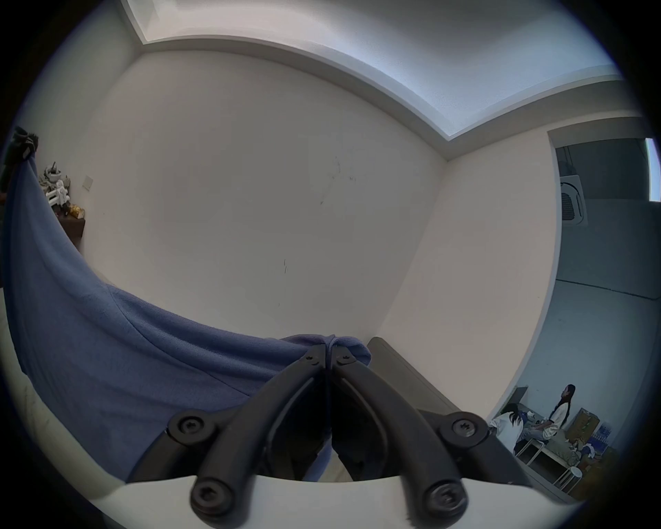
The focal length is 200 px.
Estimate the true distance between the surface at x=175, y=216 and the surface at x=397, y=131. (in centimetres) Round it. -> 146 centimetres.
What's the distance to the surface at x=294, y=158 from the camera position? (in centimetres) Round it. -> 95 centimetres.
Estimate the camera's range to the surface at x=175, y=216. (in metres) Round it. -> 0.83 metres.
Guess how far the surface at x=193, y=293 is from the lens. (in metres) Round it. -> 0.89 metres.
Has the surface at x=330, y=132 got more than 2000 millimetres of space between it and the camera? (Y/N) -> N.
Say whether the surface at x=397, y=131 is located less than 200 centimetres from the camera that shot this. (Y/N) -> Y.
